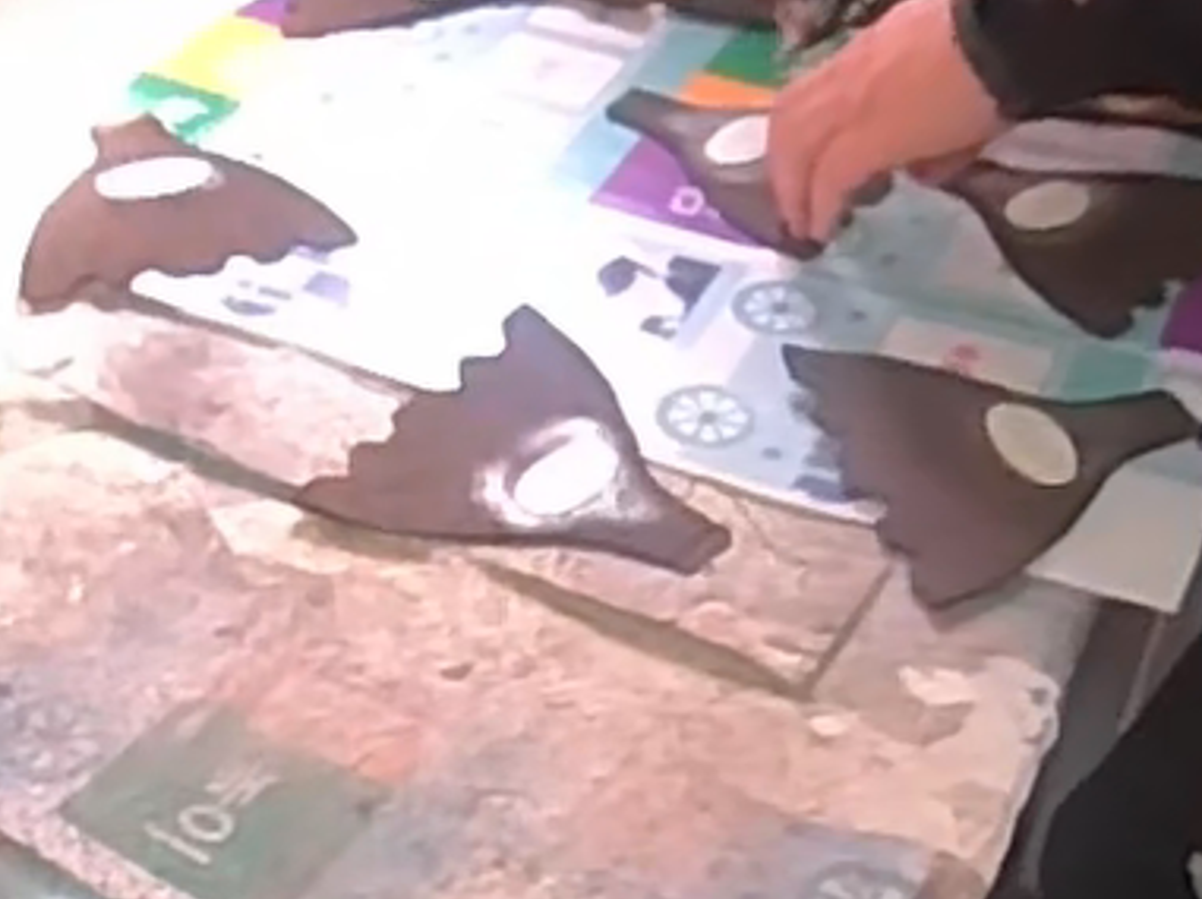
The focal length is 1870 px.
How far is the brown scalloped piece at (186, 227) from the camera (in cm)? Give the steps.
Opposite edges: (19, 298), (348, 225)
Physical size: about 15.6 cm
Size in the image = sqrt((348 - 19)^2 + (298 - 225)^2) = 337 px
Distance from the camera = focal length * physical size / size in the image = 1870 * 15.6 / 337 = 86.6 cm
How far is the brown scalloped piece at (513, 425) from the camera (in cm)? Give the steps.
Opposite edges: (509, 313), (714, 562)
Physical size: about 12.4 cm
Size in the image = sqrt((714 - 509)^2 + (562 - 313)^2) = 323 px
Distance from the camera = focal length * physical size / size in the image = 1870 * 12.4 / 323 = 71.8 cm
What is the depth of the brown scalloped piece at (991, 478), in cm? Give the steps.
Opposite edges: (787, 370), (1201, 422)
Physical size: about 16.3 cm
Size in the image = sqrt((1201 - 787)^2 + (422 - 370)^2) = 417 px
Distance from the camera = focal length * physical size / size in the image = 1870 * 16.3 / 417 = 73.1 cm
